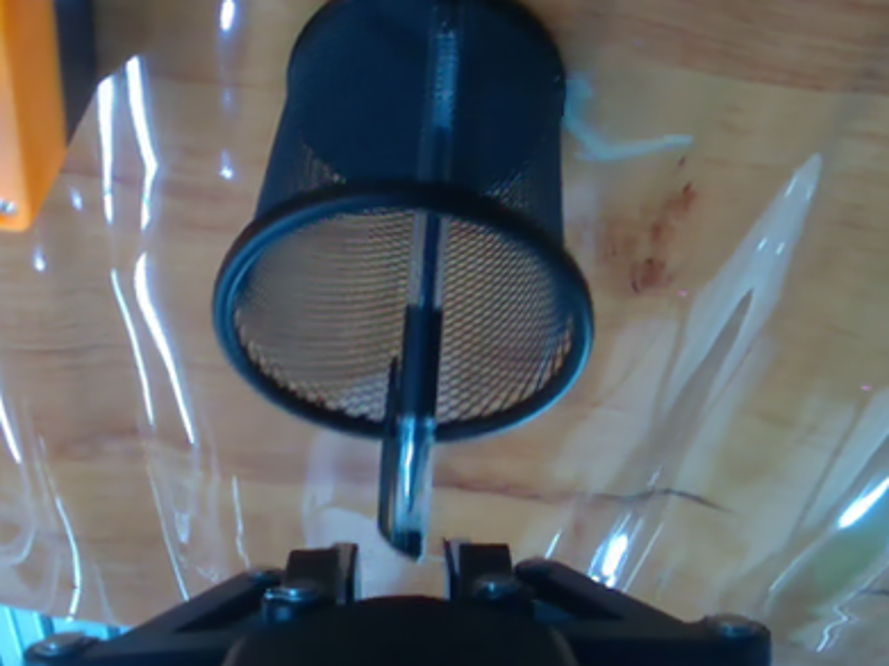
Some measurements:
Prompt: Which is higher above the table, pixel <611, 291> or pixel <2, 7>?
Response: pixel <2, 7>

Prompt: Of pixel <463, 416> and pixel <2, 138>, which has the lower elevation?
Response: pixel <2, 138>

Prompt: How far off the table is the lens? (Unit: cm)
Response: 24.3

